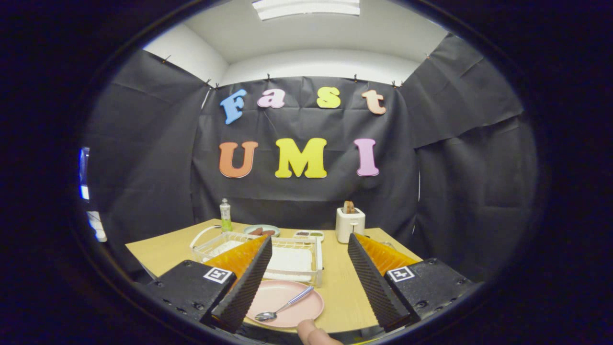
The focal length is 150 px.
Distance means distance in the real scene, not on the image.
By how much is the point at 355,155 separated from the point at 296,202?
0.547 metres

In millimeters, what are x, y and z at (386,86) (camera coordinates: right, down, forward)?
(723, -981, 1090)

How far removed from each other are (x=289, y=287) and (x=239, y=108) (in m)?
1.336

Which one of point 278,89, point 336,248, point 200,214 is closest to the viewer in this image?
point 336,248

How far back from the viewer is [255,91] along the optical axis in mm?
1070

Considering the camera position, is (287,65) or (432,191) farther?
(287,65)

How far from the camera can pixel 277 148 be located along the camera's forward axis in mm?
1037

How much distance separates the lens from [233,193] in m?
0.989

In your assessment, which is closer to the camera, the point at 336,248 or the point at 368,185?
the point at 336,248

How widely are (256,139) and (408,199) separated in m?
1.217

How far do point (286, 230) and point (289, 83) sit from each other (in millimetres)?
1308

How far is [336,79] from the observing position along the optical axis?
1.109 metres

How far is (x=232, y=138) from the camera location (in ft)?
3.372

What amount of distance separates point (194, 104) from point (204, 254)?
1312 mm

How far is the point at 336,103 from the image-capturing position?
3.544 ft

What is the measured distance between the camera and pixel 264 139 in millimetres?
1036

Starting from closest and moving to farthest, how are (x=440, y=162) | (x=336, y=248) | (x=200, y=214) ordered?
1. (x=336, y=248)
2. (x=440, y=162)
3. (x=200, y=214)

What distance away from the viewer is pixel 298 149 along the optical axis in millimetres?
1041

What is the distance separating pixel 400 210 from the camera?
0.963 m

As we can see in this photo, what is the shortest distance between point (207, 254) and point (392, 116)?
59.74 inches

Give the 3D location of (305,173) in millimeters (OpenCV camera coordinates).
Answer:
(-37, -18, 1026)

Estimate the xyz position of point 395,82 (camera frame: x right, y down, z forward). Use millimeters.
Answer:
(874, -1103, 1106)

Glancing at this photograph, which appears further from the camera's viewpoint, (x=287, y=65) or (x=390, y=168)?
(x=287, y=65)
